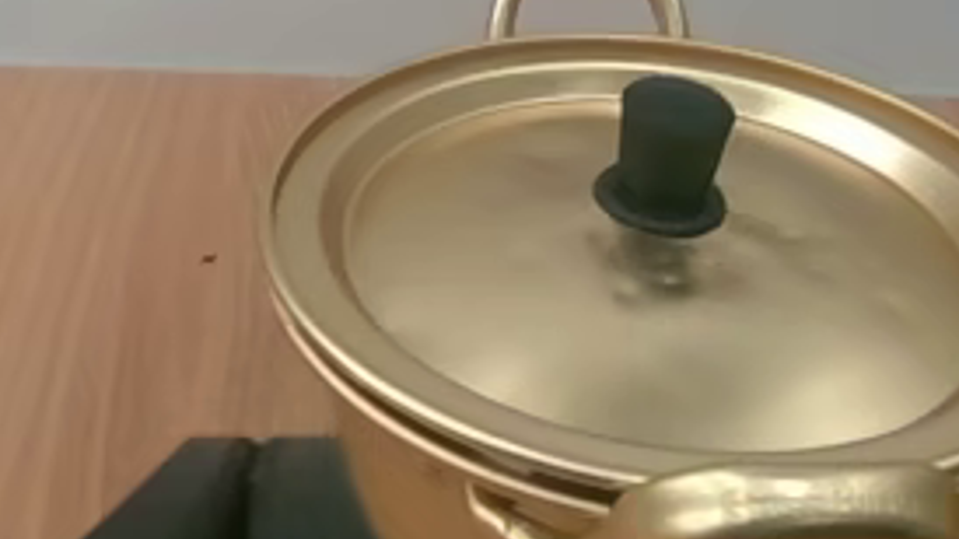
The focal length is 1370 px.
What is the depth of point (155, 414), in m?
0.34
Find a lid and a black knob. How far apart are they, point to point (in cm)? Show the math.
Lid: at (512, 243), depth ≈ 27.9 cm
Black knob: at (677, 124), depth ≈ 27.3 cm
Difference across the image ≈ 4.0 cm
Depth difference = 27.9 - 27.3 = 0.6 cm
Straight-line distance = √(difference across the image² + depth difference²) = √(4.0² + 0.6²) = 4.0 cm
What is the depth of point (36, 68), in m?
0.50
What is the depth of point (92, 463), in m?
0.33
